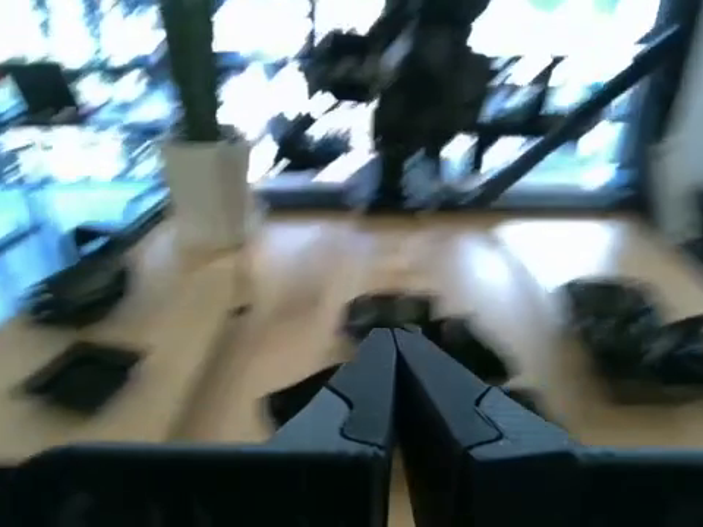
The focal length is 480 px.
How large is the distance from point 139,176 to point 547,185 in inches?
117.46

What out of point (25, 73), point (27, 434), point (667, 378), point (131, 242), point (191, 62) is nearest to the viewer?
point (27, 434)

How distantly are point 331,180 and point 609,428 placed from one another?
22.30 inches

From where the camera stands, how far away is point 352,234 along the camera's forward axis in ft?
2.206

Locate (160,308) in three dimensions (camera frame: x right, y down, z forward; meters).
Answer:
(-0.171, 0.040, 0.417)

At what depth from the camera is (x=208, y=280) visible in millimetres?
464

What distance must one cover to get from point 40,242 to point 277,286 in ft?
8.222

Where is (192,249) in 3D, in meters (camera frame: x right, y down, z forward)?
(-0.213, -0.019, 0.629)

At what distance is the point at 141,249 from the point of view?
630 mm

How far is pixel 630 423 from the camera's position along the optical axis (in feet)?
1.158

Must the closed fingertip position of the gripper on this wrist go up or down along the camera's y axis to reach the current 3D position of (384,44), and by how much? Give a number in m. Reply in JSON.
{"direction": "up", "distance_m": 0.197}

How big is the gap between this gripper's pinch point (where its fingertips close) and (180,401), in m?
0.249

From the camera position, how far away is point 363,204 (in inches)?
28.83

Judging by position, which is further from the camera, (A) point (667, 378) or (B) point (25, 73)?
(B) point (25, 73)

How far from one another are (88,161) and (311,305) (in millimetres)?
3170

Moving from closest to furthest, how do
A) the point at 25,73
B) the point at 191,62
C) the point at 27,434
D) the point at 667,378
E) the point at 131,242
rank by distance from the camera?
the point at 27,434
the point at 667,378
the point at 191,62
the point at 131,242
the point at 25,73

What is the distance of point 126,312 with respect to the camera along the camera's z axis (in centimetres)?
41.0

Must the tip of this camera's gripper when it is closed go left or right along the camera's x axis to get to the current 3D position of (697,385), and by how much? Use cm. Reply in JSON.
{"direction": "right", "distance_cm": 25.0}

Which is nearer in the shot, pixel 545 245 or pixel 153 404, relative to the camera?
pixel 153 404

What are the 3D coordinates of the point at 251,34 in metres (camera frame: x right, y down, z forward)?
(-0.572, -1.304, 2.675)

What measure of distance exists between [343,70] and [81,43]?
318.0 cm

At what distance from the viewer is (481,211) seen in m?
0.739

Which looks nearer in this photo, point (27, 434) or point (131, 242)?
point (27, 434)

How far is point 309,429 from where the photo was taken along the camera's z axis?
60 millimetres

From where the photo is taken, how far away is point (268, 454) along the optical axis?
0.111 ft

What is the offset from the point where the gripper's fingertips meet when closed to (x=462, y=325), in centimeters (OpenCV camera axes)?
(8.6, 3.2, 29.2)

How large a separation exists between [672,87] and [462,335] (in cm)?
48.4
